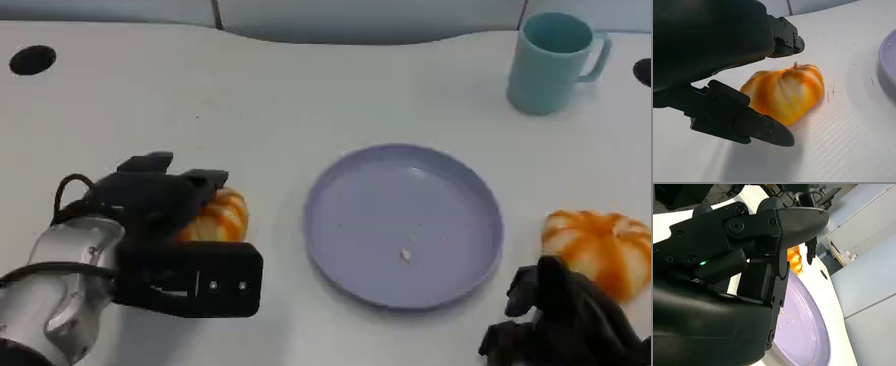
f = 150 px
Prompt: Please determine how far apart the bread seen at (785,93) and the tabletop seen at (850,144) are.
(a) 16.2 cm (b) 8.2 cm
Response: b

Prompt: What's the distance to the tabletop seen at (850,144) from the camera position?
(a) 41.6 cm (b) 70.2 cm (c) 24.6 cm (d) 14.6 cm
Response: d

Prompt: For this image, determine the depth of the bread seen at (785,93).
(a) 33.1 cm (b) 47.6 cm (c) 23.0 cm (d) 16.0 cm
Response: d

